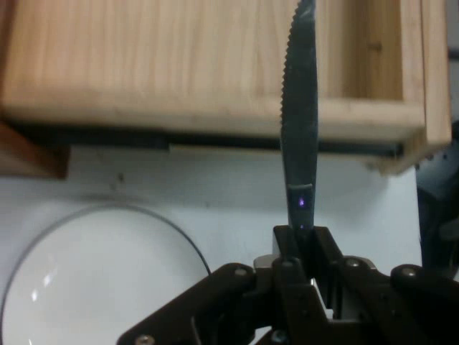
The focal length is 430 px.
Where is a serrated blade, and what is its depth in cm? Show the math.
Position in the image: (298, 132)
Edges: (281, 116), (317, 115)
Size in the image = √((317 - 281)² + (116 - 115)²) = 36 px
Actual size ≈ 1.4 cm
Distance = focal length × actual size / size in the image = 430 × 1.4 / 36 = 16.7 cm
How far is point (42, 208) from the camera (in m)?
0.41
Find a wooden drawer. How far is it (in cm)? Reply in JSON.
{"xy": [171, 66], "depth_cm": 40.9}
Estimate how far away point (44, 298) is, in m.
0.39
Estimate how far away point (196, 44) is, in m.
0.41
